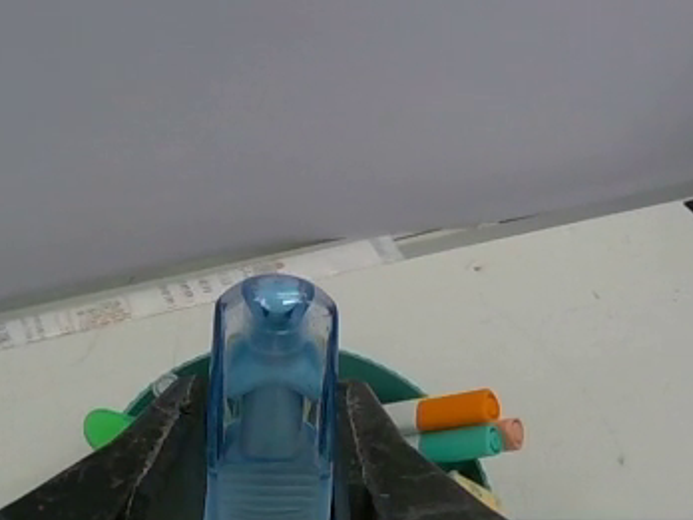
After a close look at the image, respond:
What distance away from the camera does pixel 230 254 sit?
0.527 metres

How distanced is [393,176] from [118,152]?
0.628 feet

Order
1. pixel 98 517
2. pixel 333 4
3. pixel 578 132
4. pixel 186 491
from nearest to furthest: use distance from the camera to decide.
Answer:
pixel 98 517
pixel 186 491
pixel 333 4
pixel 578 132

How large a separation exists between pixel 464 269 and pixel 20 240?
28.2 cm

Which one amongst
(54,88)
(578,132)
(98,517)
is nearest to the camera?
(98,517)

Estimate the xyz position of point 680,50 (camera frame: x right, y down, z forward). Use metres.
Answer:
(0.236, -0.148, 0.578)

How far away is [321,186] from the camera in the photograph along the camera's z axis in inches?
20.45

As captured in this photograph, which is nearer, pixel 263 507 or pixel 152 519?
pixel 152 519

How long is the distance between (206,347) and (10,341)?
0.367 ft

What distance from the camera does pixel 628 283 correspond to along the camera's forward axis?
0.547 m

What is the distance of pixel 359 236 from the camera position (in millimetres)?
566

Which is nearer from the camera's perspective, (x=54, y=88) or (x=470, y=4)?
(x=54, y=88)

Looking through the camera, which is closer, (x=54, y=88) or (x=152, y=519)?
(x=152, y=519)

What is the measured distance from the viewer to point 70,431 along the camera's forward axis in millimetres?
388

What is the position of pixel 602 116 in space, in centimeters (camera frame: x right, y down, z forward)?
(18.7, -10.5, 59.3)

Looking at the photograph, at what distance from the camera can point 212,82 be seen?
1.412 feet

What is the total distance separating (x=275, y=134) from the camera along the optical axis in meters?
0.474

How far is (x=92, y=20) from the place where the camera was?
376mm

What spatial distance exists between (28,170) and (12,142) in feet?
0.066

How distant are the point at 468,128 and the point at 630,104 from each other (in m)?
0.142

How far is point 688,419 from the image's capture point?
465 millimetres

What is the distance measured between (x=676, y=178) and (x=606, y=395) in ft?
0.982

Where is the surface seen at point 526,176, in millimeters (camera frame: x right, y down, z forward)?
(135, -62, 603)
